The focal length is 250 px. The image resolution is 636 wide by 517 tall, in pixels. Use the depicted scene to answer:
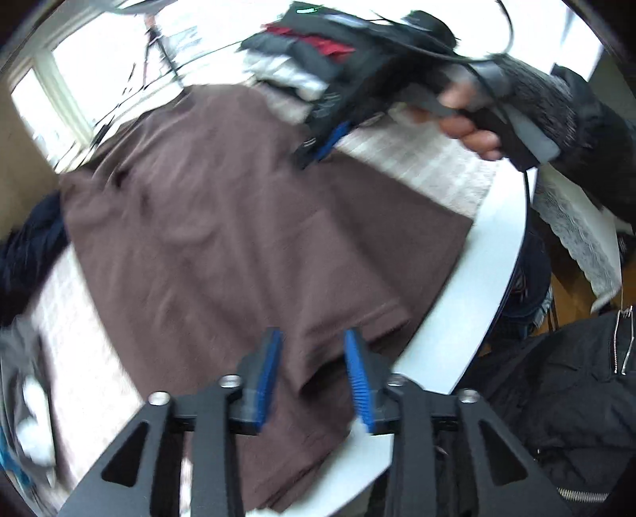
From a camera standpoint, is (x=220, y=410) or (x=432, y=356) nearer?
(x=220, y=410)

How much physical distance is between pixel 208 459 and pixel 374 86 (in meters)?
0.163

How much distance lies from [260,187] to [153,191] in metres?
0.134

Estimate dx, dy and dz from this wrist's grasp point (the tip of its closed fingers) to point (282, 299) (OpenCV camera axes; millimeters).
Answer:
(-24, -12, 48)

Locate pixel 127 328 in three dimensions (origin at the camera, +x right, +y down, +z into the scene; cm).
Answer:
(-16.9, 5.4, 16.8)

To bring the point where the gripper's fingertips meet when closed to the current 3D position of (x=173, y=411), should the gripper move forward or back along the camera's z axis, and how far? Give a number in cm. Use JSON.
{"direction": "back", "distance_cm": 6.8}

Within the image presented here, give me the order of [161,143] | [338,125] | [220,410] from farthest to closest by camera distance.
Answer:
[161,143]
[338,125]
[220,410]

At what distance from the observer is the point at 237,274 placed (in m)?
0.187

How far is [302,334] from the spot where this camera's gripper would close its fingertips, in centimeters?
3.8

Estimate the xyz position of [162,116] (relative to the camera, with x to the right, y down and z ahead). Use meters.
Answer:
(-0.253, -0.251, 0.290)

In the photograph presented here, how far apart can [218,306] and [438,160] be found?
278 millimetres

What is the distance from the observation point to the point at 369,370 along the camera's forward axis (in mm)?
86

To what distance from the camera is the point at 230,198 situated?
21.4cm

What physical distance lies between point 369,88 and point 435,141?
216 millimetres

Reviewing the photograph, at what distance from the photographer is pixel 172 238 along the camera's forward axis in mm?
200

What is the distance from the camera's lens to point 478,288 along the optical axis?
0.611 feet

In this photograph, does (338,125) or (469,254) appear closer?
(338,125)

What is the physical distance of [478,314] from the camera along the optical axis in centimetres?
17.7

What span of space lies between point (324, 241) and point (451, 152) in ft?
0.712

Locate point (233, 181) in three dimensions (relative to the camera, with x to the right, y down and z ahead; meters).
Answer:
(-0.080, -0.085, 0.221)

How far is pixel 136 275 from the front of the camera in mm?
186

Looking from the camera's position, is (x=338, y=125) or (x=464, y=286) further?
(x=464, y=286)

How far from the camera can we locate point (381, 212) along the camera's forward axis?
0.207 metres

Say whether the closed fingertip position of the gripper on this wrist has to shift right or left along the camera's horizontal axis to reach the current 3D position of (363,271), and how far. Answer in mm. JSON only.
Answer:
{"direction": "right", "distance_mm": 37}

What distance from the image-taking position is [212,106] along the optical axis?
0.287m

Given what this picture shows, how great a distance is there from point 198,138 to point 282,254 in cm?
20.7

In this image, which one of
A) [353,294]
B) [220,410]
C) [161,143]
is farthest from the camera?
[161,143]
